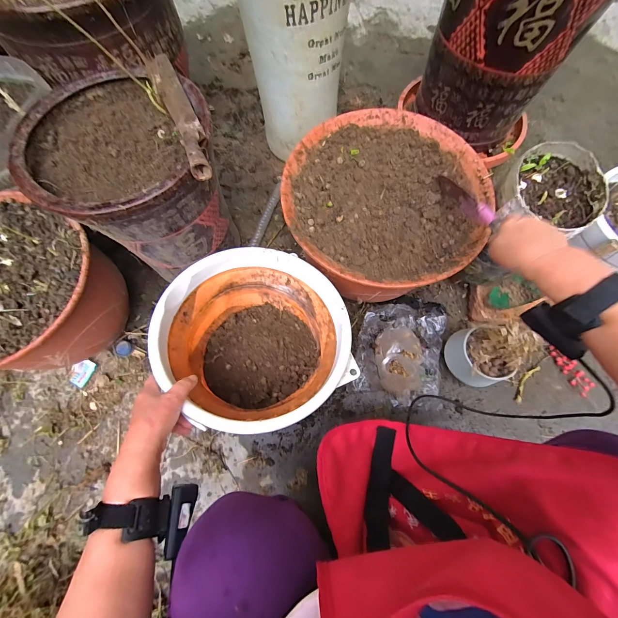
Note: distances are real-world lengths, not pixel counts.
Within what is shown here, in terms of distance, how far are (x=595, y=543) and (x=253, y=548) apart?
33.8 cm

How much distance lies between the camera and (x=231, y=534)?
11.10 inches

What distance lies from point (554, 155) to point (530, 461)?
51.9cm

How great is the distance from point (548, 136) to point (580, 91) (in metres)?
0.30

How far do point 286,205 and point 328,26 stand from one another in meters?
0.39

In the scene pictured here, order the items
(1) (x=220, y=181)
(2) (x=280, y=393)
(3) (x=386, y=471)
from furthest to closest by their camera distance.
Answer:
(1) (x=220, y=181) → (2) (x=280, y=393) → (3) (x=386, y=471)

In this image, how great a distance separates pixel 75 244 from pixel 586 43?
1782 mm

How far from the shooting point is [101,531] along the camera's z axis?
0.28 metres

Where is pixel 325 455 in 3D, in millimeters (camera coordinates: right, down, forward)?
(26, 226, 440)

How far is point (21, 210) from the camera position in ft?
1.80

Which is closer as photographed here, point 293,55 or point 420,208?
point 420,208

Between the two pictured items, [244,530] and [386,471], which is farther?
[386,471]

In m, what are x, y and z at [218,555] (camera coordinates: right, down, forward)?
(-0.085, 0.233, 0.270)

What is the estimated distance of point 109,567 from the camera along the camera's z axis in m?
0.27

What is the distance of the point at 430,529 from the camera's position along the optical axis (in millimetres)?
387

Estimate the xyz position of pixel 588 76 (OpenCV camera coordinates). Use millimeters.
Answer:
(1019, -848, 1040)

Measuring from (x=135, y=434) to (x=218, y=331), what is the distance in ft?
0.96

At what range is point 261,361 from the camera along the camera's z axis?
1.822ft

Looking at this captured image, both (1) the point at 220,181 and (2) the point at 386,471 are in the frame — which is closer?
(2) the point at 386,471

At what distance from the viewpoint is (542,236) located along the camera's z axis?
32.9 centimetres

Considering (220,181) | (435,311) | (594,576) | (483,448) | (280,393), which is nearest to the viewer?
(594,576)

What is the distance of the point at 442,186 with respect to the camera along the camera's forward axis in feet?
1.77

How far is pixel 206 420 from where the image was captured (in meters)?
0.39
